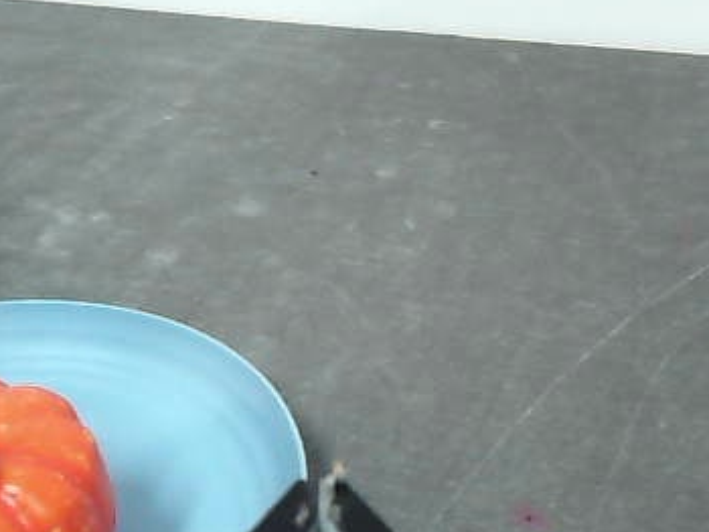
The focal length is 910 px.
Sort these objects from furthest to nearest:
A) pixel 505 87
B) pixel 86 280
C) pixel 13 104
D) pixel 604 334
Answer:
pixel 505 87 > pixel 13 104 > pixel 86 280 > pixel 604 334

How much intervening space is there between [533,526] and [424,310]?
0.420ft

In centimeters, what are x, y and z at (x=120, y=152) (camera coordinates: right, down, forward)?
(-13.6, -6.6, 53.3)

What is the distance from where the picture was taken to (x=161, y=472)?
11.78 inches

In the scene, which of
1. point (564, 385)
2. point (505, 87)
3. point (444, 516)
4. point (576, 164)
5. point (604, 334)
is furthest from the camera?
point (505, 87)

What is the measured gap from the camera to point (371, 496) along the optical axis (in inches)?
11.71

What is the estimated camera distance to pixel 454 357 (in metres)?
0.37

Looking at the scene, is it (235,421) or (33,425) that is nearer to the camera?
(33,425)

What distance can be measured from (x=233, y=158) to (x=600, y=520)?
1.034ft

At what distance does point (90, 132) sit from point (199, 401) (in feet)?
0.94

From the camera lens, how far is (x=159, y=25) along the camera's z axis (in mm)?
752

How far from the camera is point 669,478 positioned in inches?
12.21

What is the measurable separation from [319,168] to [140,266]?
0.455 feet

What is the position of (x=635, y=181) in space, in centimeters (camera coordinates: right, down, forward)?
(15.4, -4.6, 51.5)

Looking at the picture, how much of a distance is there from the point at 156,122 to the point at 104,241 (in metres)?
0.15

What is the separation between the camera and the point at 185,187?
495mm

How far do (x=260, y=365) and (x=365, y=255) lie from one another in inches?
3.90

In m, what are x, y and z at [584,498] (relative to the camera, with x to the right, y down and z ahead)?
(0.076, 0.077, 0.300)

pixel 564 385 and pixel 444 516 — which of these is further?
pixel 564 385

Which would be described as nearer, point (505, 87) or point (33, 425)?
point (33, 425)

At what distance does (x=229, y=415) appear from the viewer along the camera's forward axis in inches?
12.33

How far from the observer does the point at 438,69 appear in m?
0.68

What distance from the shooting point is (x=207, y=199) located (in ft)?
1.59
